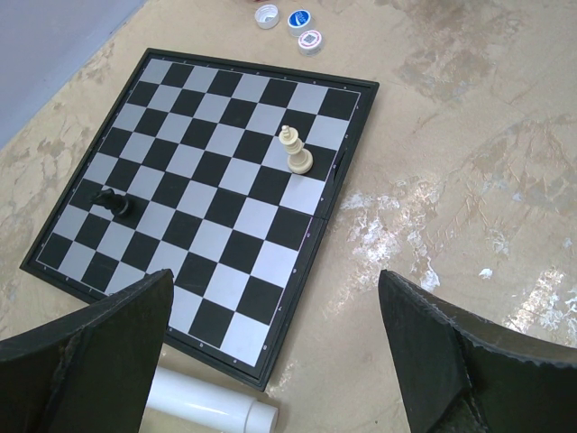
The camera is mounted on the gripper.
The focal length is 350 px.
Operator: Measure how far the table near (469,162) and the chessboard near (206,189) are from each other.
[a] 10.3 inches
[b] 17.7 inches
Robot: a
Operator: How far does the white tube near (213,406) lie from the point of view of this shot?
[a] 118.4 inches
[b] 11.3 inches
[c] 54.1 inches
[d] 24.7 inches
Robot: b
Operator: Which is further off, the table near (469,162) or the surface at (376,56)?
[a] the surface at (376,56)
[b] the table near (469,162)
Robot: a
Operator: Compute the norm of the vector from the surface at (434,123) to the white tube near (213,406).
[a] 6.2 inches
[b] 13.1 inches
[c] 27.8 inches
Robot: b
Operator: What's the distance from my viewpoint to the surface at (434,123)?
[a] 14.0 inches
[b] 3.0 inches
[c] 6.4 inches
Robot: a
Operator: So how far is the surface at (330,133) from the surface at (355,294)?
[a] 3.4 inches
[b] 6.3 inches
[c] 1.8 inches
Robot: b
